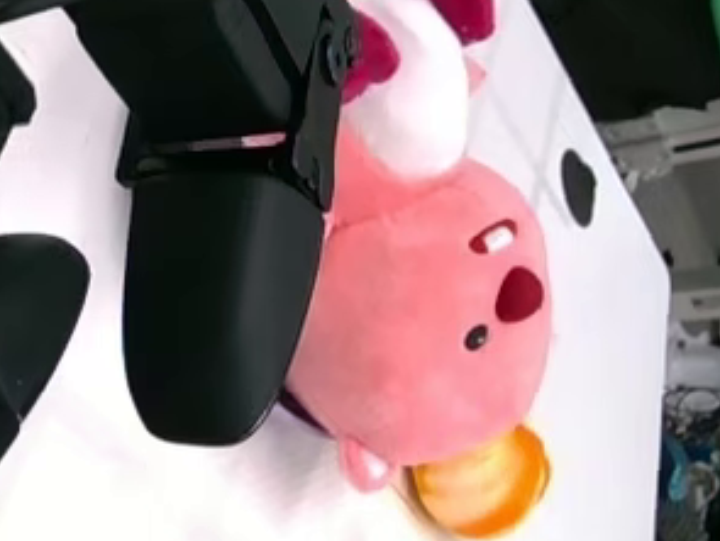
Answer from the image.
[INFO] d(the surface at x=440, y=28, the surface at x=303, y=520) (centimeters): 20.6
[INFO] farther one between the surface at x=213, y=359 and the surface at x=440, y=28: surface at x=440, y=28
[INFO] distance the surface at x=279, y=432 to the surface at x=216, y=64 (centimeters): 29.7
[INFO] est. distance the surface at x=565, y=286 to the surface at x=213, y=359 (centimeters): 59.3
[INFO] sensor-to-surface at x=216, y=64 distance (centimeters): 11.7
